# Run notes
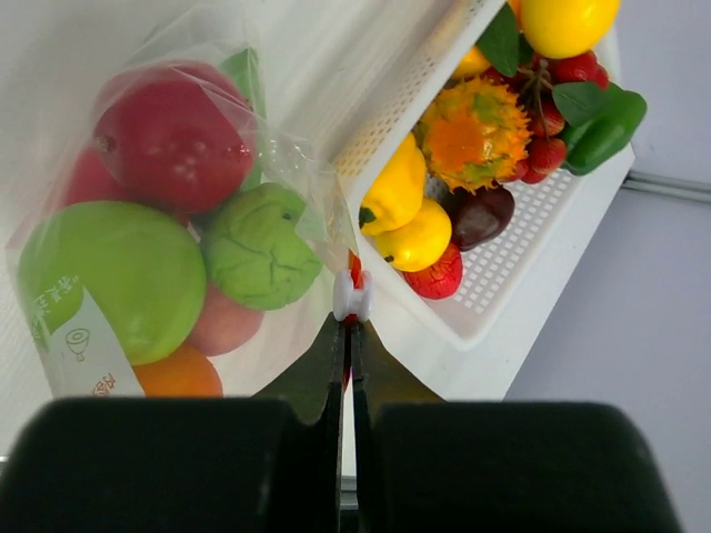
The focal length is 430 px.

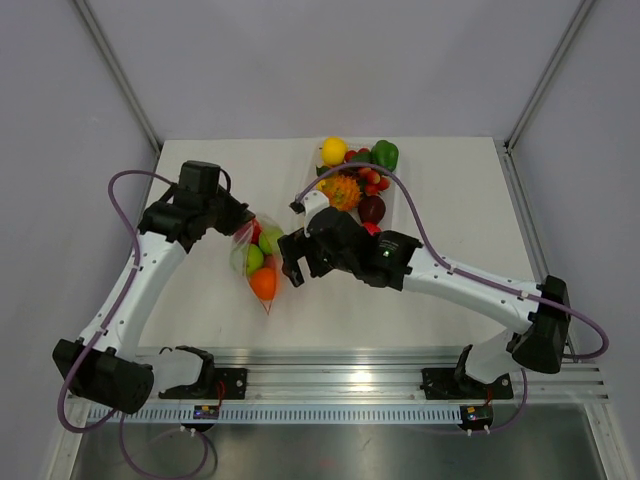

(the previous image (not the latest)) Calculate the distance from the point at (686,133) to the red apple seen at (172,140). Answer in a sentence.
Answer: The distance separating the point at (686,133) and the red apple seen at (172,140) is roughly 78.7 centimeters.
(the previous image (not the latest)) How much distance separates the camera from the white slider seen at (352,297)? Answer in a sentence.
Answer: Seen from the camera, the white slider seen at (352,297) lies at a depth of 13.5 centimeters.
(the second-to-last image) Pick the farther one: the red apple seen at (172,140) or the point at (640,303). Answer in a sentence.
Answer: Of the red apple seen at (172,140) and the point at (640,303), the camera is farther from the point at (640,303).
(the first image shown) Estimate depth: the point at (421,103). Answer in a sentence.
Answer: The estimated depth of the point at (421,103) from the camera is 30.9 centimeters.
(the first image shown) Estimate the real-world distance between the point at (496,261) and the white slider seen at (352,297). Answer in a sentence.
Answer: The distance separating the point at (496,261) and the white slider seen at (352,297) is roughly 39.3 centimeters.
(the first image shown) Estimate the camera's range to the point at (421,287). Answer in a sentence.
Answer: The camera sees the point at (421,287) at a depth of 45.3 centimeters.
